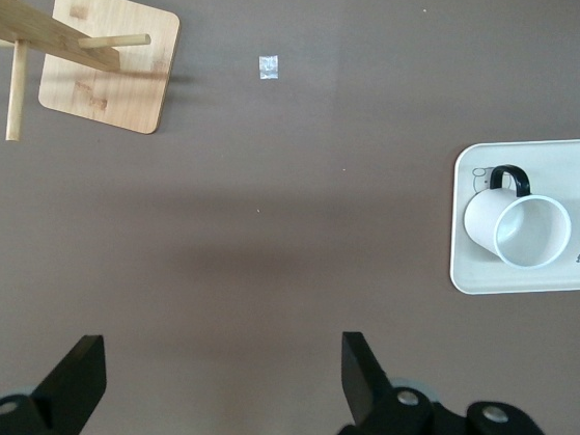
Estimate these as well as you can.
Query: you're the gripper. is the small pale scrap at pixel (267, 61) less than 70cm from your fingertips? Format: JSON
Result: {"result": true}
